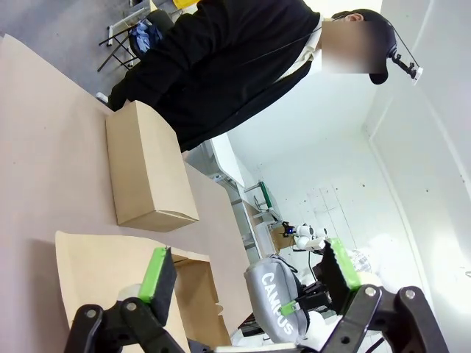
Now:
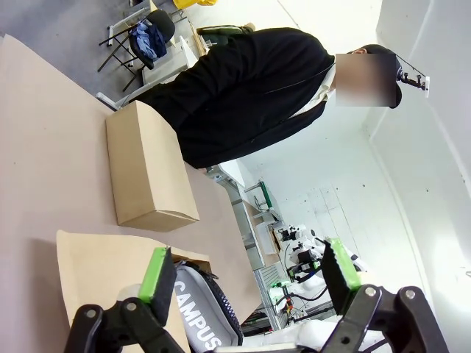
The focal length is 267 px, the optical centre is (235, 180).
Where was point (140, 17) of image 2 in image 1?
[140, 17]
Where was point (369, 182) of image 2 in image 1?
[368, 182]
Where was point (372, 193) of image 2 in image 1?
[371, 193]
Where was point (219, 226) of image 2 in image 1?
[219, 227]
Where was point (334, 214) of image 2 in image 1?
[334, 214]
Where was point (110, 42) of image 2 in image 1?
[110, 42]
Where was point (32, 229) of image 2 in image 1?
[31, 230]
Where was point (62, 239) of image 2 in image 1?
[61, 240]
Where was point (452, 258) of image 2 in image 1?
[452, 258]
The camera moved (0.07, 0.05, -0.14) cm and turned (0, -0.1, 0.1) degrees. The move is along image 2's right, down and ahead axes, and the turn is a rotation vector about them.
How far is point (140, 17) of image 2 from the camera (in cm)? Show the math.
In image 1: (140, 17)
Lens distortion: too large to triangulate
Depth ≈ 228.6 cm
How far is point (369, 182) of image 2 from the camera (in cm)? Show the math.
In image 1: (368, 182)
Lens distortion: too large to triangulate
Depth ≈ 346.9 cm
